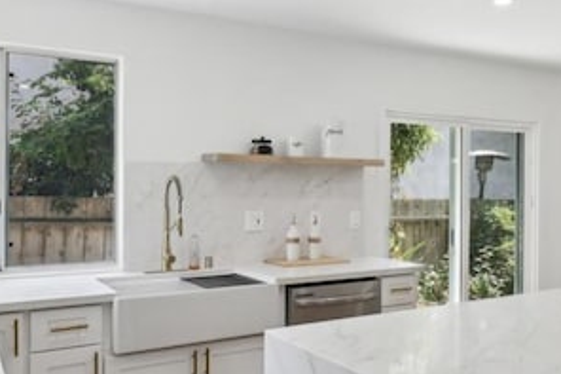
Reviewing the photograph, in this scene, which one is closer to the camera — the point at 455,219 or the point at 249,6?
the point at 249,6

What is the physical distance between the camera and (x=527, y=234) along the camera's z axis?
16.9ft

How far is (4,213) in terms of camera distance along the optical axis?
3229mm

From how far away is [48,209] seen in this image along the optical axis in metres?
3.34

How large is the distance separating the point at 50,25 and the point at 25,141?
2.05 feet

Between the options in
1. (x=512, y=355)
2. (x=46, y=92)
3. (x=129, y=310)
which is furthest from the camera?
(x=46, y=92)

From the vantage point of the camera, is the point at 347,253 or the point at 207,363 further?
the point at 347,253

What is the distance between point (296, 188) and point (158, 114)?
1.01 meters

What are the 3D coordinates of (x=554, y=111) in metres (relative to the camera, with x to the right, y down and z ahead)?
(2.35, -0.65, 5.28)

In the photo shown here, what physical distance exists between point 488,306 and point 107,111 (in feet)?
7.60

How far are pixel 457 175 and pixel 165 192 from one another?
2491 mm

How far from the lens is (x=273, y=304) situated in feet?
10.2

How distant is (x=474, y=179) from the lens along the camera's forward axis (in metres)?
4.99

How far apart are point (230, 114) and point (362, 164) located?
0.92 metres

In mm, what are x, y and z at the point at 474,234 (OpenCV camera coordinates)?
(1573, 385, 4965)

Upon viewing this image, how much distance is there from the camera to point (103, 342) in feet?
9.05

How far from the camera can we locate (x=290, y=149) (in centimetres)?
384

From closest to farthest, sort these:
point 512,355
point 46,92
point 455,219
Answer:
point 512,355
point 46,92
point 455,219

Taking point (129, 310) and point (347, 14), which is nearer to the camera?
point (129, 310)

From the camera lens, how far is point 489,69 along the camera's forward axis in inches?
194

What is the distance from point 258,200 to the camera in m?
3.82

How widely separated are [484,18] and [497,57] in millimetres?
1161

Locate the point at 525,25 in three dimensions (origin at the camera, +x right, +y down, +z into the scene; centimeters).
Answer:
(155, -102, 389)
